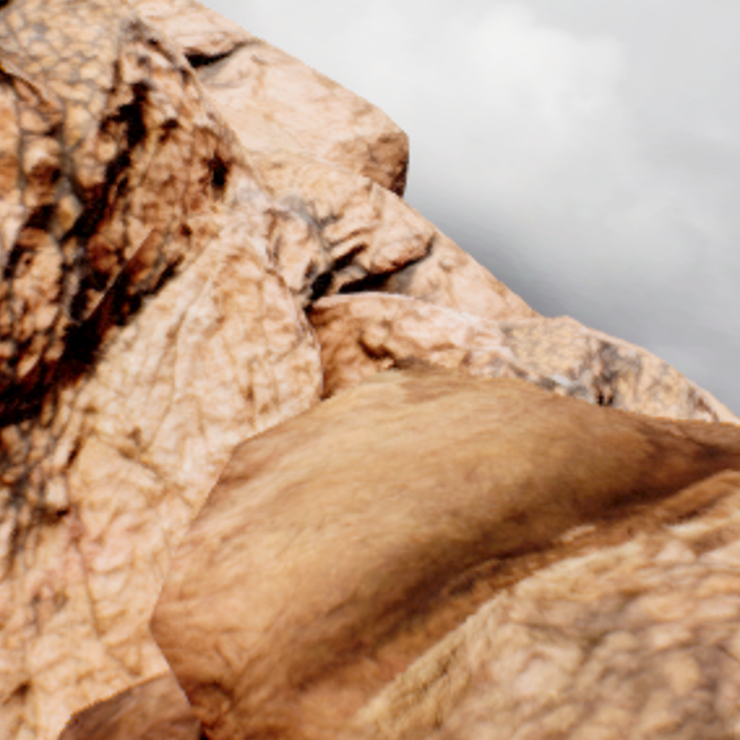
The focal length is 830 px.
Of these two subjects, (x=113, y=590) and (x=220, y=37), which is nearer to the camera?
(x=113, y=590)

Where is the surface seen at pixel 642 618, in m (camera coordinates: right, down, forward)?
(1.14, 0.98, 3.61)

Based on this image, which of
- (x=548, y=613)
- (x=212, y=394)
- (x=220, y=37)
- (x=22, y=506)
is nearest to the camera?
(x=548, y=613)

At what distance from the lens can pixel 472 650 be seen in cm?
361

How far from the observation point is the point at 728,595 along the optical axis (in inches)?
141

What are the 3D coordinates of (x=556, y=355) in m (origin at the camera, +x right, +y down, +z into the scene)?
(8.53, -0.87, 37.62)

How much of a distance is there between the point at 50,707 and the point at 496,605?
78.0 ft

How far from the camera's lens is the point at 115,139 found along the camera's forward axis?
86.5 ft

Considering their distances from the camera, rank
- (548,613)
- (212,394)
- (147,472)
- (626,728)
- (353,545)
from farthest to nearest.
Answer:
(212,394), (147,472), (353,545), (548,613), (626,728)

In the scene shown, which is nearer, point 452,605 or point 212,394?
point 452,605

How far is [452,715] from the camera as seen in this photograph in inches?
138

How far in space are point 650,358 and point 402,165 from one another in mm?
37582

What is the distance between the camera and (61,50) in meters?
25.6

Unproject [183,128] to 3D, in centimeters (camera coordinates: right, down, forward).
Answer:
(-648, -864, 2911)

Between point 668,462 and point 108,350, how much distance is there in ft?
81.4

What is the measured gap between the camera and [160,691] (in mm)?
8254

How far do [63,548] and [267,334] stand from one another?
10014mm

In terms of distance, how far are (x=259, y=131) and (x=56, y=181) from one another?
18.4 m

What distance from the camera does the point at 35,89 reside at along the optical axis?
957 inches

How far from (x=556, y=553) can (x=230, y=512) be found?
1.72 m

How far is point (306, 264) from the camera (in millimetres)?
36370

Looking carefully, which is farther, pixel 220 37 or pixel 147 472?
pixel 220 37

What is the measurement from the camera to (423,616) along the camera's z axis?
3.75m
